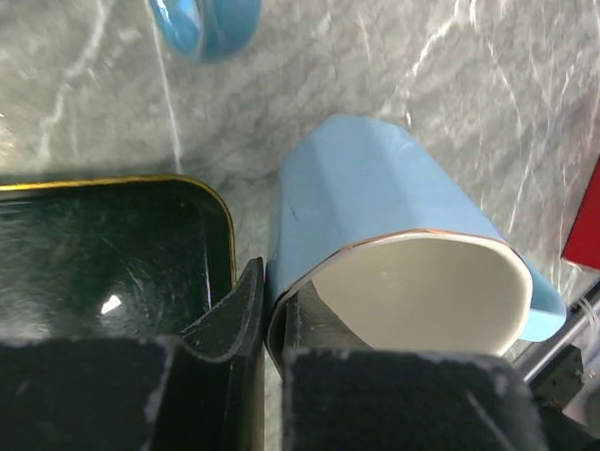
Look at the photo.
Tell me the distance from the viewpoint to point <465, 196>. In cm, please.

Approx. 12.7 cm.

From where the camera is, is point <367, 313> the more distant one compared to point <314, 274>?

Yep.

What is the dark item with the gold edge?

A dark green tray

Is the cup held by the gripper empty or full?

The cup looks empty.

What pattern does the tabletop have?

The tabletop has a grey marble pattern with pale veins.

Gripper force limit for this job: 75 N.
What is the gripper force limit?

The gripper force limit is 75 N.

